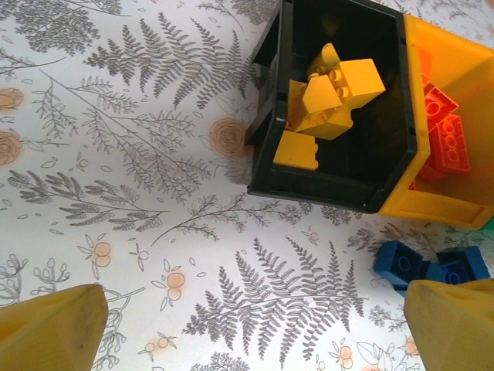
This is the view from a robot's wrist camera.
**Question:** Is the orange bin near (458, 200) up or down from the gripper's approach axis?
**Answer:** down

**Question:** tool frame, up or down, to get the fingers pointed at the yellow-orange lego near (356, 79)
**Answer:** up

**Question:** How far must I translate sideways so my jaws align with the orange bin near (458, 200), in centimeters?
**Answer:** right 19.2cm

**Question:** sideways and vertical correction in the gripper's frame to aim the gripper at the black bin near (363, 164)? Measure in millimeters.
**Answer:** right 103mm, then down 32mm

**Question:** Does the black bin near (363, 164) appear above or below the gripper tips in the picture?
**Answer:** above

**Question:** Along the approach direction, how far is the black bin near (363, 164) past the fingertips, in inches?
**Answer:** 7.5in

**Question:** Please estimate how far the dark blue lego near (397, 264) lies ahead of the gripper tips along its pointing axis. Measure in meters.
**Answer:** 0.140m

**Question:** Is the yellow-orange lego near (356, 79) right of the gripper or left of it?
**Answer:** right

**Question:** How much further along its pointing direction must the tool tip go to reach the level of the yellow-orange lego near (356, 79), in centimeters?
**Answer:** 19.4cm

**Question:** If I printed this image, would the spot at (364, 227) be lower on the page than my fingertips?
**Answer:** no

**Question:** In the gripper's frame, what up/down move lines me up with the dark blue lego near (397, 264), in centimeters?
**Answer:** down 10.7cm

